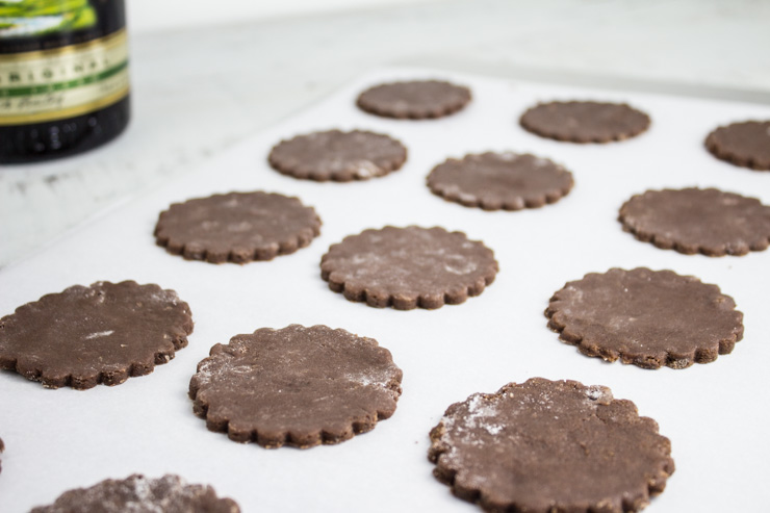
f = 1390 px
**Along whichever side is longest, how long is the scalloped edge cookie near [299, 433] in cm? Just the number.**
6

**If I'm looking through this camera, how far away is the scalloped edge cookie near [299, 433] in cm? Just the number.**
37

